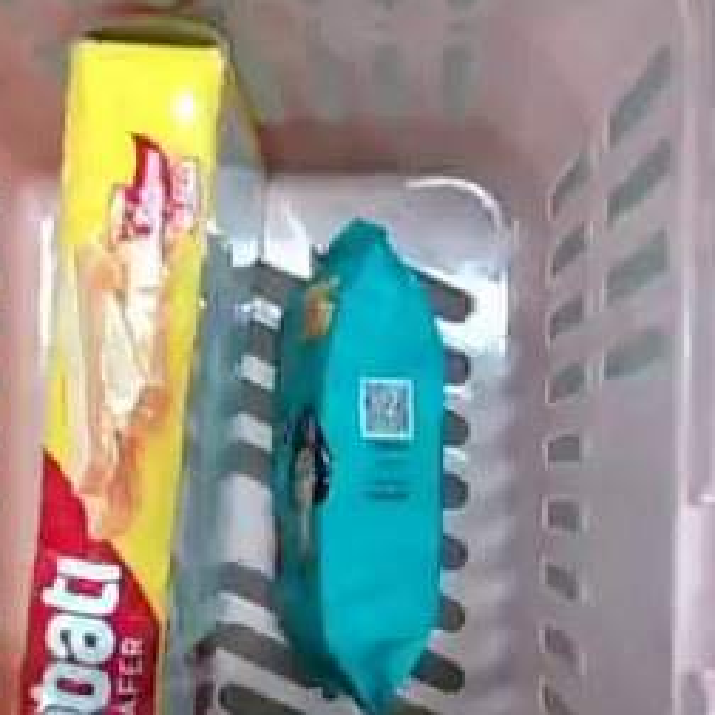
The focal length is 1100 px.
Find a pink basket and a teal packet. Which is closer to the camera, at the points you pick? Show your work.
Pink basket: at (517, 46), depth ≈ 24.9 cm
Teal packet: at (358, 361), depth ≈ 27.4 cm
Compare the depths: 24.9 < 27.4
Closer to the camera: pink basket
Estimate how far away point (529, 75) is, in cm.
26.1
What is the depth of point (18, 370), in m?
0.320
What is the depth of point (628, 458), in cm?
21.6
